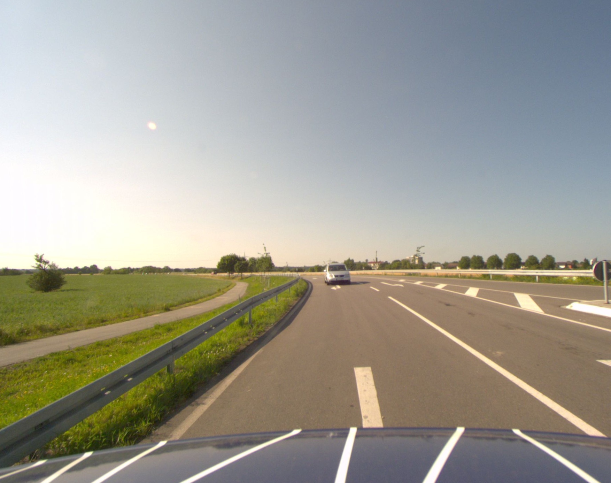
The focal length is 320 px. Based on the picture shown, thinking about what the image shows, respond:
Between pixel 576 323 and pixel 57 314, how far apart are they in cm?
2579

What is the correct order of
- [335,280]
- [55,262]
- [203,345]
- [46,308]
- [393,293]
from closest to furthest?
[203,345] < [393,293] < [335,280] < [46,308] < [55,262]

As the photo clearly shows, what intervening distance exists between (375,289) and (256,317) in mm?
10590

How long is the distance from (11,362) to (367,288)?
1543cm

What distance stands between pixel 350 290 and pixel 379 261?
4199 centimetres

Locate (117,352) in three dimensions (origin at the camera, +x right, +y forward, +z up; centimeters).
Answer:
(-574, 1075, -351)

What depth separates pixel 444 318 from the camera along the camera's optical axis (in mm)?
8616

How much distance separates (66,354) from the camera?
10105mm

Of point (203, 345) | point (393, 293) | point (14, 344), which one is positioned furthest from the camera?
point (393, 293)

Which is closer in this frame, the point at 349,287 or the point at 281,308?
the point at 281,308

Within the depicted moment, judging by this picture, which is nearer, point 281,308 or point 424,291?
point 281,308

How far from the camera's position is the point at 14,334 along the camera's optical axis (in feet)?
43.4

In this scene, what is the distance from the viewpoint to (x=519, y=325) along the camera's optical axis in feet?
23.4

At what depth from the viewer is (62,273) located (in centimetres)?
6351

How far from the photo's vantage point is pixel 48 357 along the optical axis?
1028cm

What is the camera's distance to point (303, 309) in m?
12.2

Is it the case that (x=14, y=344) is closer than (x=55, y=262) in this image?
Yes

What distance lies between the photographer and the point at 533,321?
7.40m

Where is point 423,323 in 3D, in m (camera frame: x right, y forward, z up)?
(3.24, 8.03, -2.21)

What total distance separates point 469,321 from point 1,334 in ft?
52.1

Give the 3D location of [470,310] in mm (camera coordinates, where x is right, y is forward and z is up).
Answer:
(5465, 9513, -2233)

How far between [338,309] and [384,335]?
4534 millimetres

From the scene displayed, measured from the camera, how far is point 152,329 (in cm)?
1551
